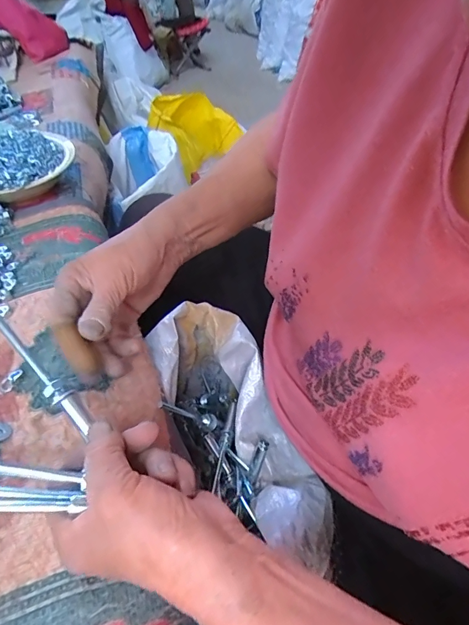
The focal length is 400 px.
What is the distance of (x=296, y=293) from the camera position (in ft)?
0.964

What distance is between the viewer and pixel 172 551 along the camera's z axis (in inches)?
7.65

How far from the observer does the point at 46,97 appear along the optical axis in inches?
34.38

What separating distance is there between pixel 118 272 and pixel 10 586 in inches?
8.27

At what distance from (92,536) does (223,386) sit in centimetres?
37.6

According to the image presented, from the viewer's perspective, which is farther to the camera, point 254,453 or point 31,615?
point 254,453

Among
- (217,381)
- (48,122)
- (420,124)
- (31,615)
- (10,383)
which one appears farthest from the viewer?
(48,122)

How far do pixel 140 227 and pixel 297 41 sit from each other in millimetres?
2661

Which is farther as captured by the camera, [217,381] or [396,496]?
[217,381]

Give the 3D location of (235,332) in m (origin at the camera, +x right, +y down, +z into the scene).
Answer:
(0.002, 0.023, 0.460)

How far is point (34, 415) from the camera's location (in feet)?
1.028

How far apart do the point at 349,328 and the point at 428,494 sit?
103 millimetres

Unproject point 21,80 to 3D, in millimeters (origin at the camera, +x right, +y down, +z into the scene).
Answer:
(-509, -556, 952)

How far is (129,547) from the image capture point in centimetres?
20.0

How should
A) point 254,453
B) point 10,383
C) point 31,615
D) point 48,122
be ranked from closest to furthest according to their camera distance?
point 31,615 < point 10,383 < point 254,453 < point 48,122

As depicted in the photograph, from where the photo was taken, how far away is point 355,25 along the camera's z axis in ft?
0.696

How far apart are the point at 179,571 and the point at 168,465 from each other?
0.059 metres

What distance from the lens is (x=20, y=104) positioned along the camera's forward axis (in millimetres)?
827

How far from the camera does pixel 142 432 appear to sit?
25.2 centimetres

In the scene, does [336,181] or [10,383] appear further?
[10,383]

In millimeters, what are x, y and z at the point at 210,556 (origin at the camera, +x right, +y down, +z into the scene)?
(-12, 120, 195)

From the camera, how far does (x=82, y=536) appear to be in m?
0.213

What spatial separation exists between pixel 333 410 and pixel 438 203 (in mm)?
165
